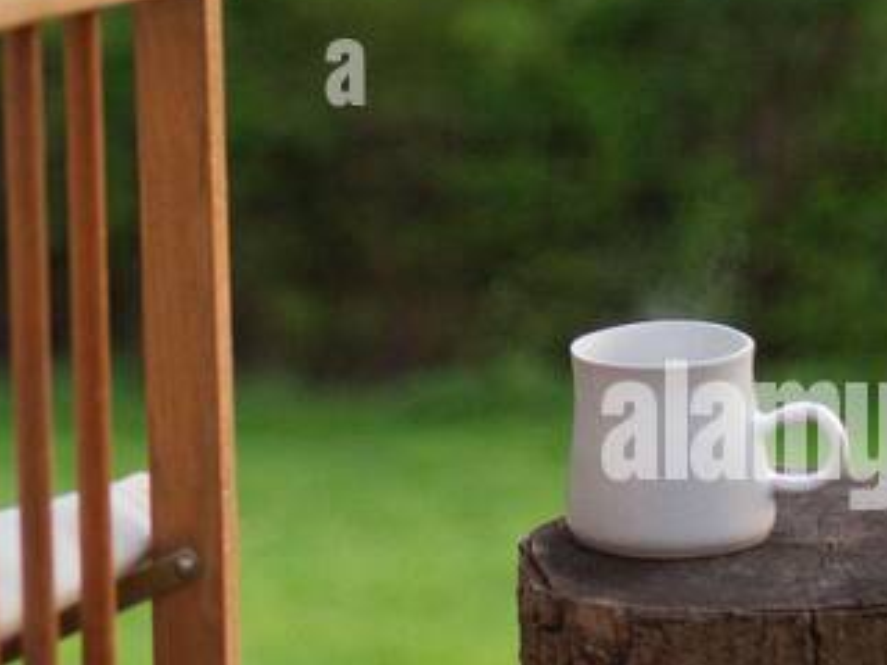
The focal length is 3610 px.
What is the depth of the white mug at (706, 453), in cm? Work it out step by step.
Edge pixels: (569, 444), (846, 444)
Real span ≈ 18.1 cm
Apparent span = 846 - 569 = 277 px
Distance from the camera = focal length * real span / apparent span = 3610 * 18.1 / 277 = 235.9 cm
